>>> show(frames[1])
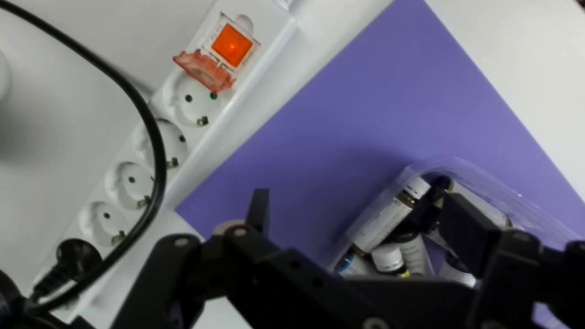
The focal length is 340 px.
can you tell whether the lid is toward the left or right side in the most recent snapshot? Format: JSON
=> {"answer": "right"}
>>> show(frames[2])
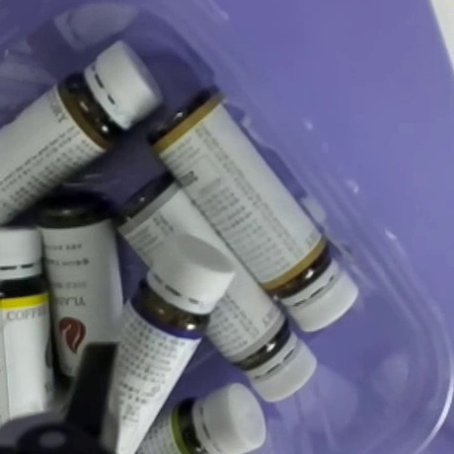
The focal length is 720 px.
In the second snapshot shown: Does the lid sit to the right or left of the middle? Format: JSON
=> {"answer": "left"}
